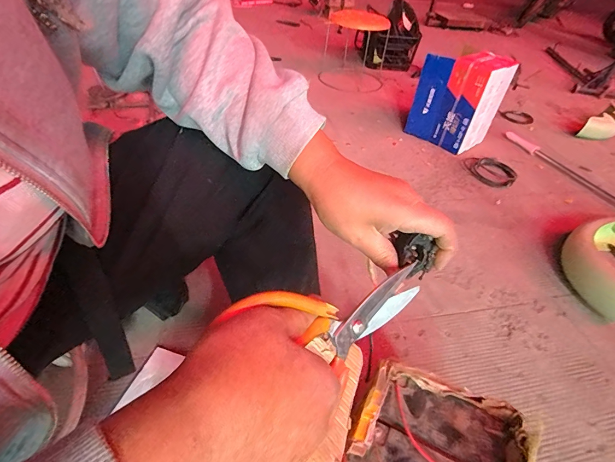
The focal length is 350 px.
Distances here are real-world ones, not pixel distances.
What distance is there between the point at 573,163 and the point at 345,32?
171.7cm

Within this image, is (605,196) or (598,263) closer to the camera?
(598,263)

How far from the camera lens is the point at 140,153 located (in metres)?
0.37

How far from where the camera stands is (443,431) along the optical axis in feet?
1.39

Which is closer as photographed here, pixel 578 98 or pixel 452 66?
pixel 452 66

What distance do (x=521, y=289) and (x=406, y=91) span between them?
1.30 meters

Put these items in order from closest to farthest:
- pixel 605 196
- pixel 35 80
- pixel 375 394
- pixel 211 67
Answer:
pixel 35 80 < pixel 211 67 < pixel 375 394 < pixel 605 196

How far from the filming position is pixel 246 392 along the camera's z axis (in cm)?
15.5

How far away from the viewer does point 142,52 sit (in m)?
0.28

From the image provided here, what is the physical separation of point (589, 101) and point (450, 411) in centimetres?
218.0

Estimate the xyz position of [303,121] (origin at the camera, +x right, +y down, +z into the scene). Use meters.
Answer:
(-0.004, -0.096, 0.302)

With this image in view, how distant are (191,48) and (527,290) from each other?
89.7cm

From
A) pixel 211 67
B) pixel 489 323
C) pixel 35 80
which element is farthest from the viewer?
pixel 489 323

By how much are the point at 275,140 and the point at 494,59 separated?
3.861ft

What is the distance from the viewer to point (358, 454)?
385 mm

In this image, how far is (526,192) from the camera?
1.15 meters

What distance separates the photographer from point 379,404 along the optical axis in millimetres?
421

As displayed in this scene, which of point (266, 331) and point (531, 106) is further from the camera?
point (531, 106)

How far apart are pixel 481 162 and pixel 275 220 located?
1097mm

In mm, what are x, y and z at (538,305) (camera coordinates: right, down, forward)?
(549, 176, 822)

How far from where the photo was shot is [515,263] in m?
0.92

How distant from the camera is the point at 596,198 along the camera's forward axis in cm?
117.3

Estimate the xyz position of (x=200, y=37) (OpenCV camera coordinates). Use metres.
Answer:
(-0.092, -0.166, 0.296)
